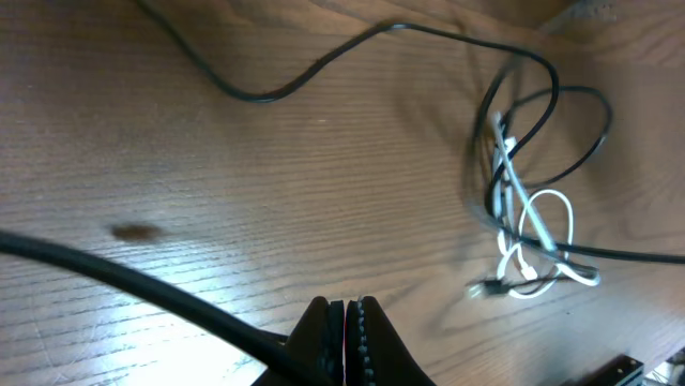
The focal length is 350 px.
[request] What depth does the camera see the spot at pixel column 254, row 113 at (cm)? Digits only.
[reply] 19.6
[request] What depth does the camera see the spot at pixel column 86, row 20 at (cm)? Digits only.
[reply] 15.5
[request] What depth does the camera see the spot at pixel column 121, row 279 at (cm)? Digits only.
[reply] 17.6
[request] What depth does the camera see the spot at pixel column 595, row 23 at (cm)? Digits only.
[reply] 33.9
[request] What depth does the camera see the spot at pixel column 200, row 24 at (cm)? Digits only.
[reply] 17.7
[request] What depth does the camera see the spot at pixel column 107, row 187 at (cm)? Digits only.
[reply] 16.8
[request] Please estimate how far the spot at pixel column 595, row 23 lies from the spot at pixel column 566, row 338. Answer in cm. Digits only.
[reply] 34.0
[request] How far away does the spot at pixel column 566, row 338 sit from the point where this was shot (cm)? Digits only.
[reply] 39.8
